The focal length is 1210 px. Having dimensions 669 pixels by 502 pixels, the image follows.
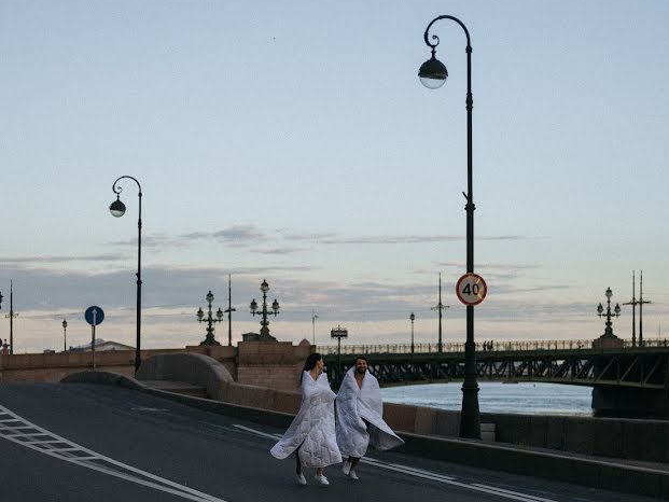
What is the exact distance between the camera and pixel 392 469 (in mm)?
18070

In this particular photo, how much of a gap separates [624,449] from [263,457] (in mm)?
5600

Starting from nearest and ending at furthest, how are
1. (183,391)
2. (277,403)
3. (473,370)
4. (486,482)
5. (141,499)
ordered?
(141,499) < (486,482) < (473,370) < (277,403) < (183,391)

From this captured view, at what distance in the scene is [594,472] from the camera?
16010mm

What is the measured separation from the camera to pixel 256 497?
14.0 m

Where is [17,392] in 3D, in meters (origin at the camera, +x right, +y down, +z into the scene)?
(-9.12, 4.08, 34.54)

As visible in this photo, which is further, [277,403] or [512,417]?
[277,403]

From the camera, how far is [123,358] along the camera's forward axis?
7118 centimetres

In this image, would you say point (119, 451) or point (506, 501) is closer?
point (506, 501)

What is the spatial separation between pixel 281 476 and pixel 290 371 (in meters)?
57.9

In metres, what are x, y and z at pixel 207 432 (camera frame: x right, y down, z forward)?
(-2.51, 3.59, 23.88)

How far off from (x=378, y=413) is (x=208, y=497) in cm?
385

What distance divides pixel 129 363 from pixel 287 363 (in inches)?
379

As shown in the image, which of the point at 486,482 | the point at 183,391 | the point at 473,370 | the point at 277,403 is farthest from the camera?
the point at 183,391

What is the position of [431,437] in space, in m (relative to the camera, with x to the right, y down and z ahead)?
(1.63, 3.14, 20.44)

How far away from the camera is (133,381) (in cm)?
3764

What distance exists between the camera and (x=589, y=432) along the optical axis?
1965cm

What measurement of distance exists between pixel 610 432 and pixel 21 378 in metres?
61.1

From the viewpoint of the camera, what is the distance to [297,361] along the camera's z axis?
74.8m

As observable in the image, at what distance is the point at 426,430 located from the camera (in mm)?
24792

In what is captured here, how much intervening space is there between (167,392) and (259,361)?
38738 millimetres

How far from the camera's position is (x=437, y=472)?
58.5 feet

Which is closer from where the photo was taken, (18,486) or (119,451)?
(18,486)
